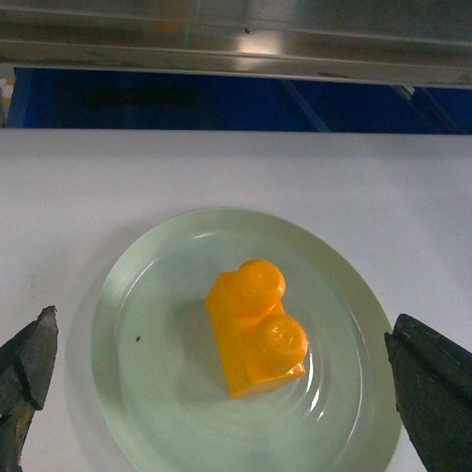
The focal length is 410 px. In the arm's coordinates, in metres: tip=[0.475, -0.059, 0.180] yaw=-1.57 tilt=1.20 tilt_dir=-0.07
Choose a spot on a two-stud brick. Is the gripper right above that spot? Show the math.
Two-stud brick: pixel (257, 326)
Spot straight below the gripper: (167, 450)
Offset right in the picture ≈ 0.040 m
Offset up in the picture ≈ 0.048 m
Picture right, in the arm's axes = (cos(yaw), sin(yaw)) = (cos(-1.57), sin(-1.57)) = (0.001, -1.000)
Picture up, in the arm's axes = (-sin(yaw), cos(yaw)) = (1.000, 0.001)
Move = offset right × picture right + offset up × picture up = 0.040 × (0.001, -1.000) + 0.048 × (1.000, 0.001) = (0.048, -0.040) m
Goal = tip + move = (0.475, -0.059) + (0.048, -0.040) = (0.523, -0.099) m
Length of the move = √(0.048² + (-0.040)²) = 0.062 m
Lined up (within 0.02 m)? 0.062 ≥ 0.02, so no
